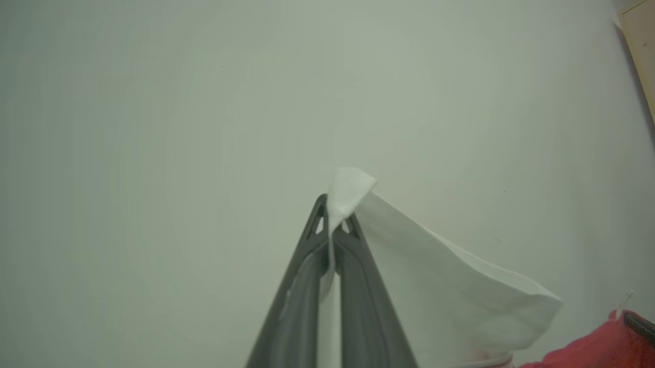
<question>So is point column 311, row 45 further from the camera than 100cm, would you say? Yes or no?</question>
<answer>no</answer>
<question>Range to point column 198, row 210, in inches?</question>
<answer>Approximately 14.8in.</answer>
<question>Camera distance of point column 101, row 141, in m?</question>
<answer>Roughly 0.351m from the viewpoint.</answer>
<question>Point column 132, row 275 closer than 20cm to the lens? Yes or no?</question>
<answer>no</answer>
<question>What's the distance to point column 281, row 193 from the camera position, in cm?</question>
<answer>It's about 43.8cm away.</answer>
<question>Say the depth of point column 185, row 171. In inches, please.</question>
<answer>15.0in from the camera.</answer>
